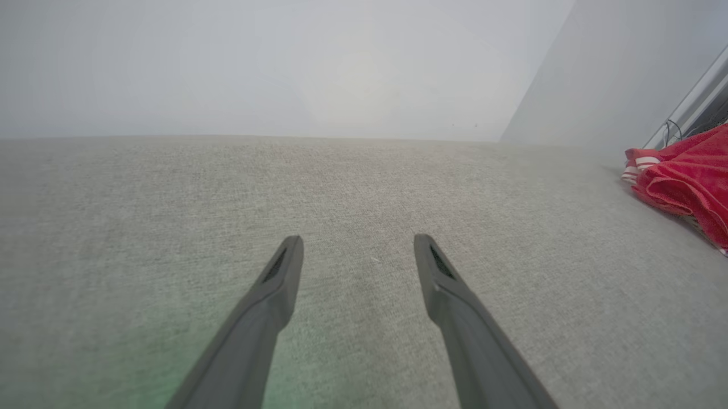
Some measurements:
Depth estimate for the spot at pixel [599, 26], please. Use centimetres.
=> Approximately 62.3 centimetres.
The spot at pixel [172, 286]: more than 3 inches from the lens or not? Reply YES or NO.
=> YES.
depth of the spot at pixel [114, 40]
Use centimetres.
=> Approximately 28.3 centimetres.
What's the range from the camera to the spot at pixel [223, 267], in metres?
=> Approximately 0.126 metres.
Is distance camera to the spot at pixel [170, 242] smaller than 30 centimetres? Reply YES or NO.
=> YES.
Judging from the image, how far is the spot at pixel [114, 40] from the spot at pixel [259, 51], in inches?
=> Approximately 5.9 inches.
